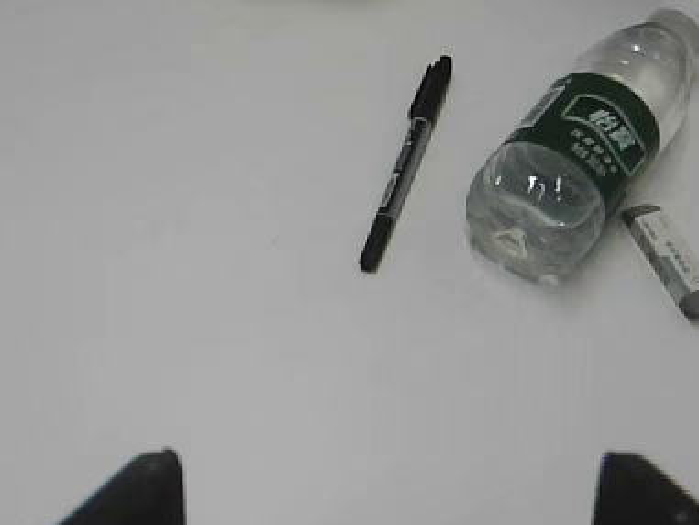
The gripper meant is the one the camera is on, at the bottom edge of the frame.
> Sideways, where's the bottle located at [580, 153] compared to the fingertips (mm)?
right by 85 mm
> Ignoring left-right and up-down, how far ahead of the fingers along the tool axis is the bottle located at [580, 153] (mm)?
272 mm
